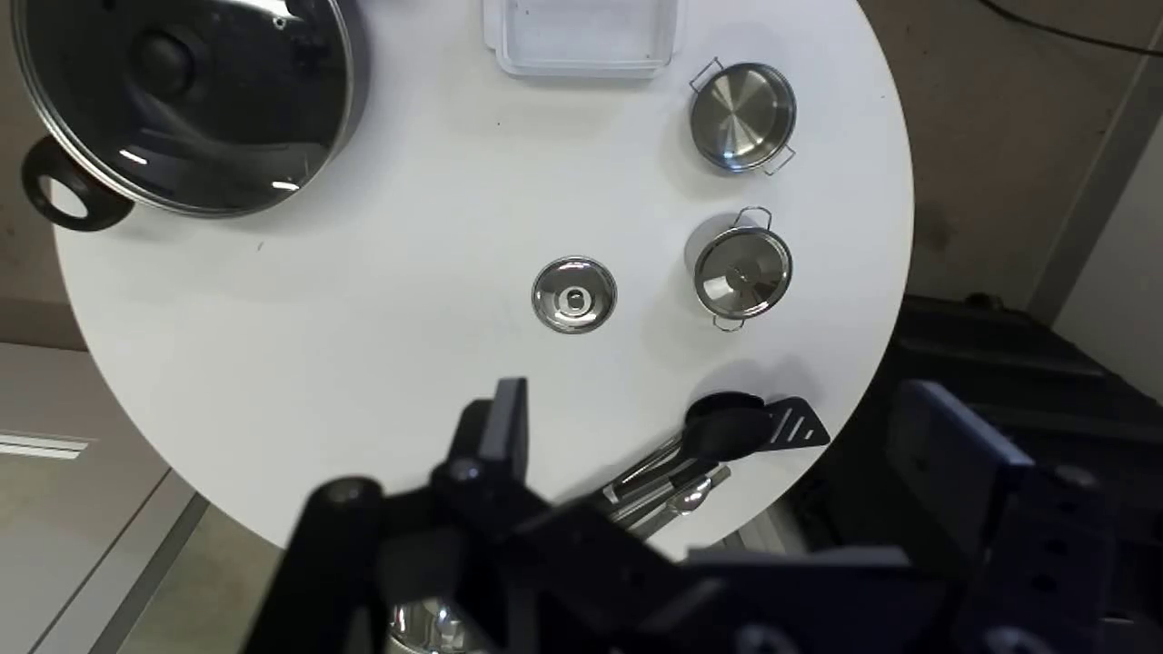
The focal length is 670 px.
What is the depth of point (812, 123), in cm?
66.8
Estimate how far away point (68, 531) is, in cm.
112.5
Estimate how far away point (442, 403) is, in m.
0.782
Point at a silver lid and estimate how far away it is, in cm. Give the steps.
Position in the image: (575, 289)
Endpoints: (532, 295), (616, 295)
Size in the image = 616 - 532 = 84 px
True size ≈ 9.1 cm
Distance = focal length × true size / size in the image = 670 × 9.1 / 84 = 72.6 cm
